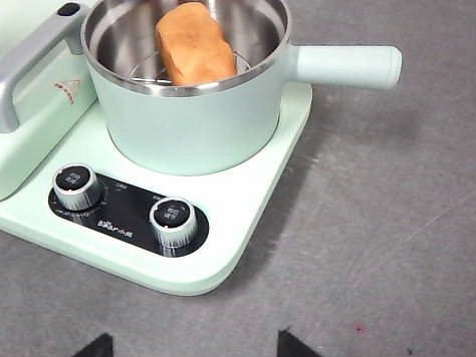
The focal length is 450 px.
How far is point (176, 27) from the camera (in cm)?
34.6
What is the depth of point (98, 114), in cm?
41.4
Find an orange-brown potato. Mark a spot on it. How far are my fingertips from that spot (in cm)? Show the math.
Where the fingertips would meet: pixel (196, 347), depth ≈ 12.3 cm
Orange-brown potato: pixel (195, 43), depth ≈ 33.0 cm
Ahead = object depth - fingertip depth = 33.0 - 12.3 = 20.7 cm
Right of the fingertips ≈ 0.1 cm
Down from the fingertips ≈ -17.2 cm
Distance = sqrt(ahead^2 + right^2 + down^2) = sqrt(20.7^2 + 0.1^2 + (-17.2)^2) = 26.9 cm
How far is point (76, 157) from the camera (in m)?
0.386
